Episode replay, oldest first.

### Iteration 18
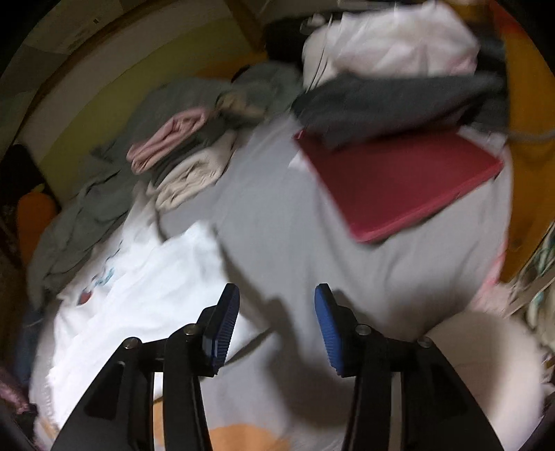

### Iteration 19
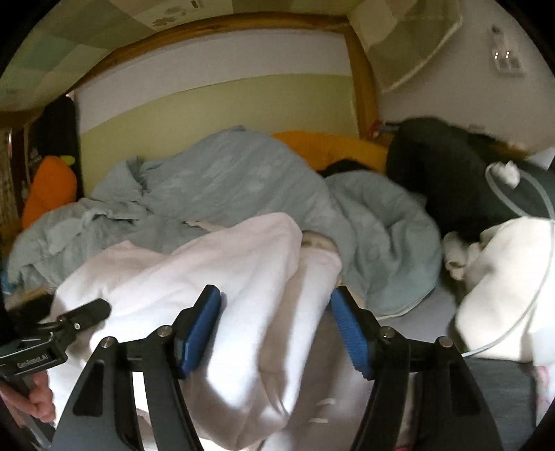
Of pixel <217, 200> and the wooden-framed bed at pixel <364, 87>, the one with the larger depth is the wooden-framed bed at pixel <364, 87>.
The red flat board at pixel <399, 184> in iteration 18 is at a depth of fifteen centimetres.
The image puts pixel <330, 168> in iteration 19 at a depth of fifty-seven centimetres.
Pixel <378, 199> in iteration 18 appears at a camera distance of fifteen centimetres.
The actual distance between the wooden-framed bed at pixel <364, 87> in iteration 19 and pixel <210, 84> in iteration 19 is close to sixty-eight centimetres.
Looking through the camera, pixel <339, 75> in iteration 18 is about twenty-five centimetres away.
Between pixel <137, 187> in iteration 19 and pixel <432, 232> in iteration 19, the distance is eighty-eight centimetres.
